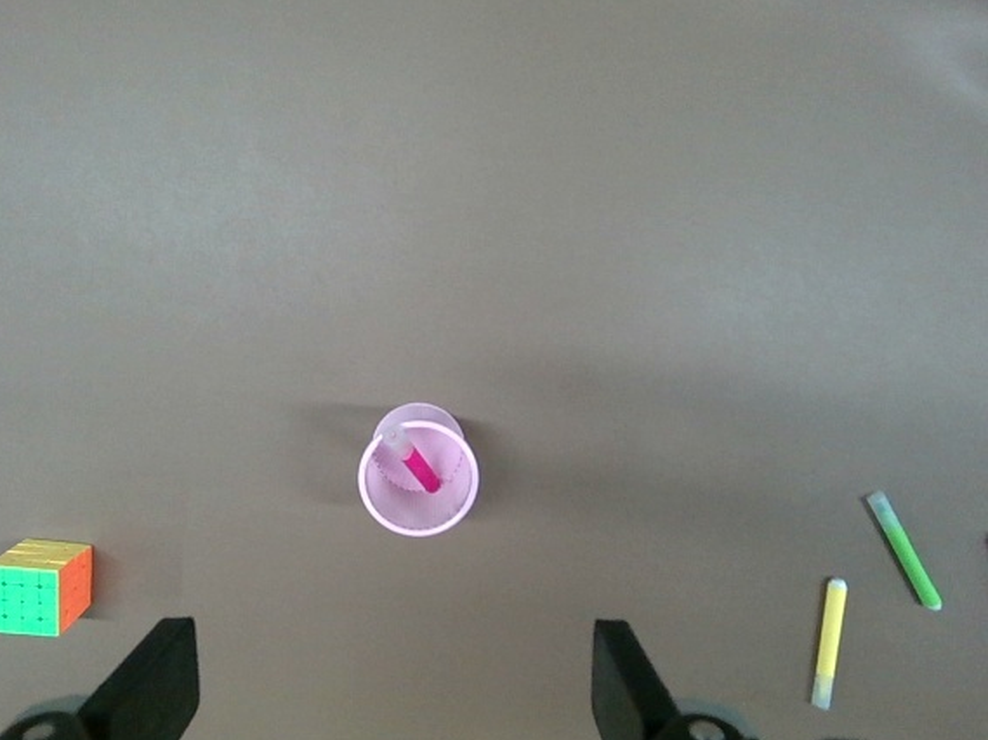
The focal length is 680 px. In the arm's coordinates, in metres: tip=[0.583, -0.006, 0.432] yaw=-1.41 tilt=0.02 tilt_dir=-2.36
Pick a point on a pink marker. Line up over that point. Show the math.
Pink marker: at (395, 438)
Where the gripper would land: (419, 424)
Gap right in the picture ~ -0.016 m
Gap up in the picture ~ 0.005 m (as if seen from straight overhead; perspective puts the point's pixel below the landing spot)
Picture right, in the arm's axes = (cos(yaw), sin(yaw)) = (cos(-1.41), sin(-1.41)) = (0.160, -0.987)
Picture up, in the arm's axes = (-sin(yaw), cos(yaw)) = (0.987, 0.160)
Move = gap right * picture right + gap up * picture up = -0.016 * (0.160, -0.987) + 0.005 * (0.987, 0.160) = (0.002, 0.017) m
Goal = tip + move = (0.583, -0.006) + (0.002, 0.017) = (0.585, 0.011) m
Distance to move = sqrt(0.002**2 + 0.017**2) = 0.017 m
Lined up already (within 0.02 m)? 0.017 < 0.02, so yes
